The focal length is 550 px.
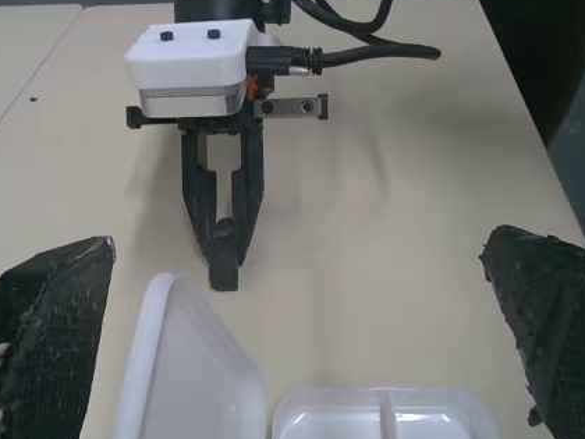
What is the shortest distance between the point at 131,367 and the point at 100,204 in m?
0.21

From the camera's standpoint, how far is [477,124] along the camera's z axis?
37.4 centimetres

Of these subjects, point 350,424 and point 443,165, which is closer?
point 350,424

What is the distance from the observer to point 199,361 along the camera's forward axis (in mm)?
182

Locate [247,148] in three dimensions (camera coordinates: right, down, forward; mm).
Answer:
(-23, -35, 271)

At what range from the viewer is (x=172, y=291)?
0.531 feet

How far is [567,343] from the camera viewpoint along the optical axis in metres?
0.08

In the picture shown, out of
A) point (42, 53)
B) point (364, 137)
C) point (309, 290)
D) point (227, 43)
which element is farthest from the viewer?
point (42, 53)

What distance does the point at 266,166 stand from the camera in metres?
0.35

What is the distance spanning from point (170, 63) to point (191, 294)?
92 millimetres

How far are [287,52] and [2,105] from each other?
0.29m

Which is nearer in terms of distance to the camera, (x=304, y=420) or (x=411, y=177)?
(x=304, y=420)

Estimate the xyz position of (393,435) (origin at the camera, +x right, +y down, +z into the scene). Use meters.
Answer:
(0.041, 0.088, 0.227)

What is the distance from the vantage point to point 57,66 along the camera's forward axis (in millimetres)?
457

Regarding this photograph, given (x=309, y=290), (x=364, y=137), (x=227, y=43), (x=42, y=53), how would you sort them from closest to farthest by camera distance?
(x=227, y=43) → (x=309, y=290) → (x=364, y=137) → (x=42, y=53)

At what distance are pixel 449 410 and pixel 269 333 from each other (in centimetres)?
8.5

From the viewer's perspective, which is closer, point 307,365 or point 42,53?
point 307,365

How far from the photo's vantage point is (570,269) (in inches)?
3.16

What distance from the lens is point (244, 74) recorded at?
0.719 feet

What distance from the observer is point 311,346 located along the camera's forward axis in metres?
0.26

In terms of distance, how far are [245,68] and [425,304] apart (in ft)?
0.46

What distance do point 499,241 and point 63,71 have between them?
43.7 cm

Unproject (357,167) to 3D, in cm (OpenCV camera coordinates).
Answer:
(4.0, -3.2, 34.6)
